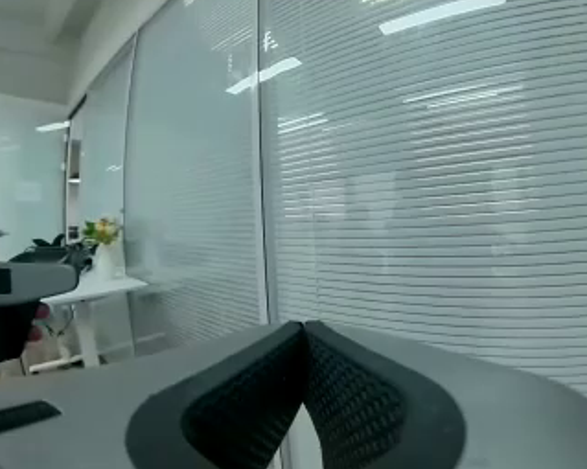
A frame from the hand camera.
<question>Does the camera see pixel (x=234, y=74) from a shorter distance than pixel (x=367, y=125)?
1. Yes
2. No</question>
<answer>2</answer>
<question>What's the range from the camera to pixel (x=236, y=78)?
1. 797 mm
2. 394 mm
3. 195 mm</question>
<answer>1</answer>
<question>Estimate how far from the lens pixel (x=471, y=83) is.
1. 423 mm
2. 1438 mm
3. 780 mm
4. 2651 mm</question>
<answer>1</answer>
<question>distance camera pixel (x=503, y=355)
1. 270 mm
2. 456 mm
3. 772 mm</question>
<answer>2</answer>
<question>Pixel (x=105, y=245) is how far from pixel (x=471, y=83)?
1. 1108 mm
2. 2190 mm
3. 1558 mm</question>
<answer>3</answer>
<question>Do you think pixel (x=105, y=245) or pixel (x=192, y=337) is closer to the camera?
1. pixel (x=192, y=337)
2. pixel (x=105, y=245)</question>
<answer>1</answer>
